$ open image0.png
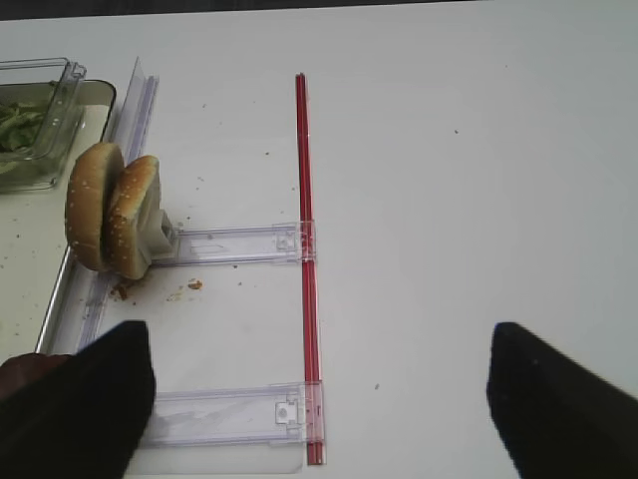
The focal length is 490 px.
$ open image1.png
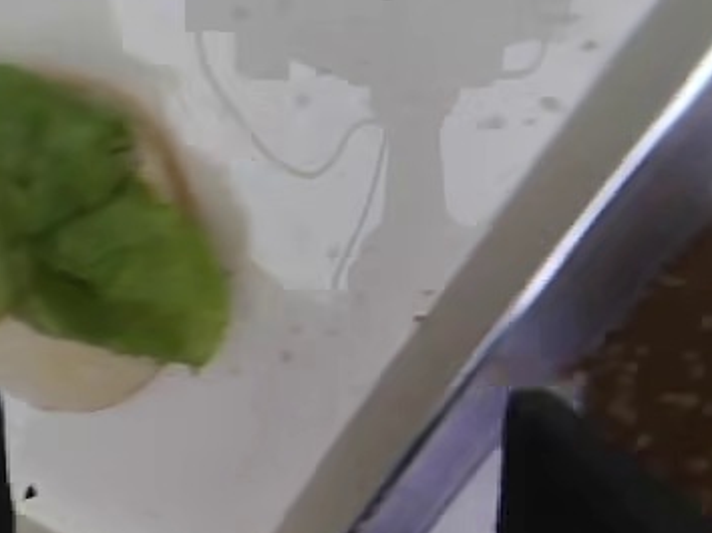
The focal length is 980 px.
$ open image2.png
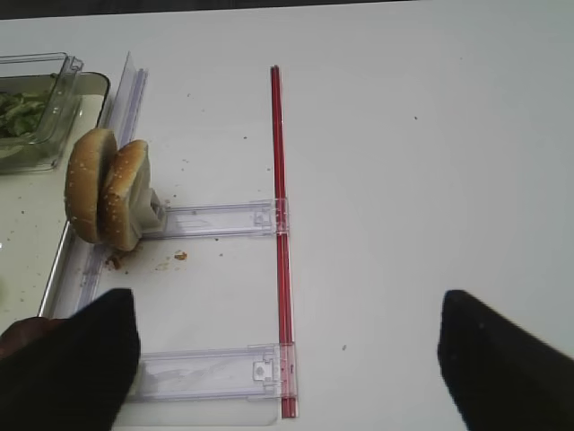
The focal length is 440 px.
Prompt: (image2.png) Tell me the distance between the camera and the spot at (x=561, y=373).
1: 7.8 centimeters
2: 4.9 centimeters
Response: 1

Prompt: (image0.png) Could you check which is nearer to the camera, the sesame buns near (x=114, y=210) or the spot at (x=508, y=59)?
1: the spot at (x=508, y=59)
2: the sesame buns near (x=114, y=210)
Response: 2

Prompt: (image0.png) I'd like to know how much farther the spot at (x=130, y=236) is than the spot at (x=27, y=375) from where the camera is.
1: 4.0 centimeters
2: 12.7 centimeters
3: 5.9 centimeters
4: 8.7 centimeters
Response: 3

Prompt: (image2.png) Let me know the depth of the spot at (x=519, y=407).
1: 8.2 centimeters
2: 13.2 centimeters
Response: 1

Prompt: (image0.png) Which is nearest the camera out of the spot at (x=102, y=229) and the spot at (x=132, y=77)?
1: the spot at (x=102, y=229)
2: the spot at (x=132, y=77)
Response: 1

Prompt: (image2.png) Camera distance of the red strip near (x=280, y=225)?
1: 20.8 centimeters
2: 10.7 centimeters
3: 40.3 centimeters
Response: 3

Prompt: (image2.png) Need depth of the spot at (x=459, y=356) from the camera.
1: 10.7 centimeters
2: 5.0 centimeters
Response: 1

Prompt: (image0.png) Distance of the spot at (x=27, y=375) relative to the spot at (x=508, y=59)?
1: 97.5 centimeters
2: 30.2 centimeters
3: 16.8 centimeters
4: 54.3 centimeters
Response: 4

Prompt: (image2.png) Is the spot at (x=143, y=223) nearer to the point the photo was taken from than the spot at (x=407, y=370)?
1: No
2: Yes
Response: 1

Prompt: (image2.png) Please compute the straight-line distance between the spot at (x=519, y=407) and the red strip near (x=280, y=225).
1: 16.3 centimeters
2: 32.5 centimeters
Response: 2

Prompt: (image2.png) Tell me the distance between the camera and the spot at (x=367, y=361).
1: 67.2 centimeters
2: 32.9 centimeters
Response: 2

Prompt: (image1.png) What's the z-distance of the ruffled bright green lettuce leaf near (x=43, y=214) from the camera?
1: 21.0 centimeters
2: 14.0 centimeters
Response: 1

